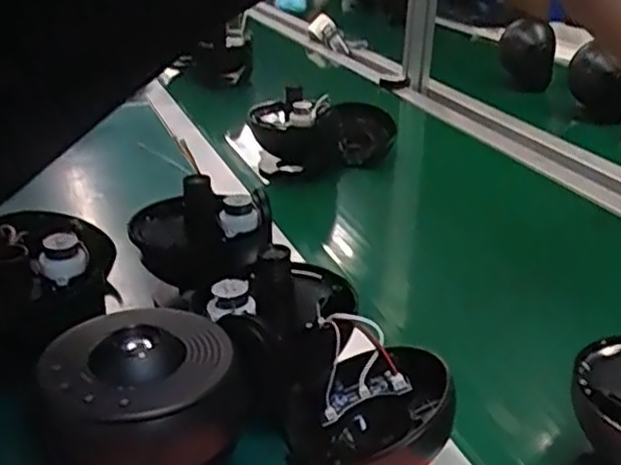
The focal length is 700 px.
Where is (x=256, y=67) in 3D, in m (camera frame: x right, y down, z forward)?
(-0.092, -0.283, 1.209)

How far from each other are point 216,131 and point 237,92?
0.303 ft

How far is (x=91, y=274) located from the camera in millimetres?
534

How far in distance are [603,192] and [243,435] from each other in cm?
66.0

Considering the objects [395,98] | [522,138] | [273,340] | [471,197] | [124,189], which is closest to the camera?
[273,340]

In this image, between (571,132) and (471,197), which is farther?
(471,197)

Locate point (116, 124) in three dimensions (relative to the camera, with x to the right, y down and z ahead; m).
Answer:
(-0.289, -0.161, 1.065)

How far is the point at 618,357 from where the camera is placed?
1.487ft

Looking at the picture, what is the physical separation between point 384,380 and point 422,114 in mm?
877

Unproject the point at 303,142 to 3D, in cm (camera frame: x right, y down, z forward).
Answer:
(-0.9, -11.1, 86.5)

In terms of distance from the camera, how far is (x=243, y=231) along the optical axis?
0.59 metres

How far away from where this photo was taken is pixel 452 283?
146.1cm

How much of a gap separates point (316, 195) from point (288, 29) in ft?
2.05

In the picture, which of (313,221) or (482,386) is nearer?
(313,221)

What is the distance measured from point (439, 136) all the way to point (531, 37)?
0.24 m

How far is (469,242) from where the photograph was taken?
1.43 metres

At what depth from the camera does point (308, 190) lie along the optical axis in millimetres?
903

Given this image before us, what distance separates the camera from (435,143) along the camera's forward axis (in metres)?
1.31

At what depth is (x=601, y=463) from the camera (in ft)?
1.39

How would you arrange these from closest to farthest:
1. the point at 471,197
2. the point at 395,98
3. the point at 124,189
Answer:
the point at 124,189 → the point at 395,98 → the point at 471,197

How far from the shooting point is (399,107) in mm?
1264

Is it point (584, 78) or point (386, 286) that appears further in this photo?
point (386, 286)

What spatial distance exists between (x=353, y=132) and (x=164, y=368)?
609 mm
